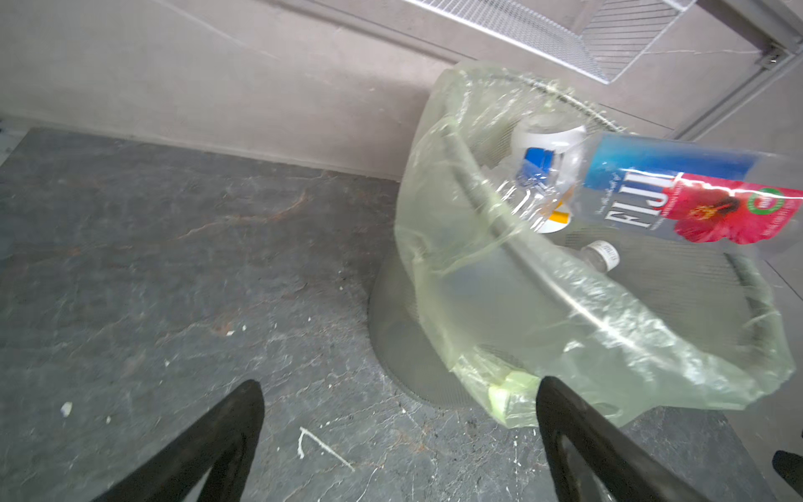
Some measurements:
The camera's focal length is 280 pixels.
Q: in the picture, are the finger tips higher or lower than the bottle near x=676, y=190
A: lower
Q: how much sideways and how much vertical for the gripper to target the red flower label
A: 219 millimetres right / 20 millimetres up
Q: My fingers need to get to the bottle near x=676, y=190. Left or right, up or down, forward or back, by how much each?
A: 198 millimetres right / 27 millimetres up / 133 millimetres forward
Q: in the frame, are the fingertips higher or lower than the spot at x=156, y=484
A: higher
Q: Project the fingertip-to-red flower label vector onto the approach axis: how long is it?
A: 119 millimetres
